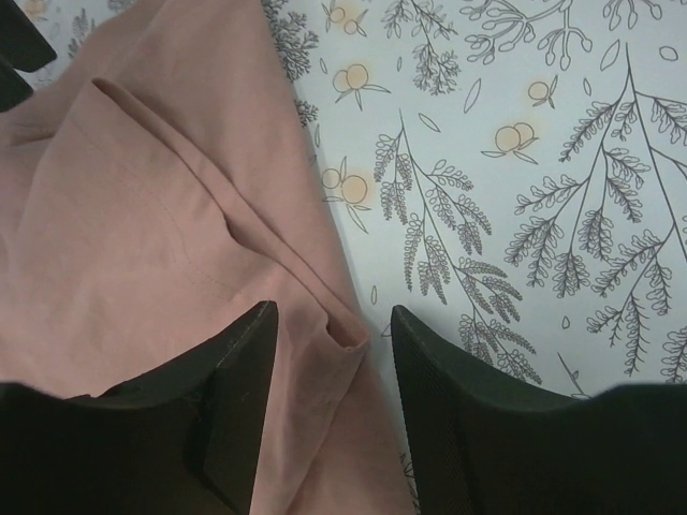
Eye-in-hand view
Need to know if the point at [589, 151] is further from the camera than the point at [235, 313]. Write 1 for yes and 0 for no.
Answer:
0
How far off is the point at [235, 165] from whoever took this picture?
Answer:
About 174 millimeters
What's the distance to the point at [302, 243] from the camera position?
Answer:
About 169 millimeters
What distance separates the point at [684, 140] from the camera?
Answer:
About 138 millimeters
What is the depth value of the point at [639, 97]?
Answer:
About 143 millimeters
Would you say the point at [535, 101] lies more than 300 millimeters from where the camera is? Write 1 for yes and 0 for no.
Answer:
0
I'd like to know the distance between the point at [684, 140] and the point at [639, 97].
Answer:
About 20 millimeters
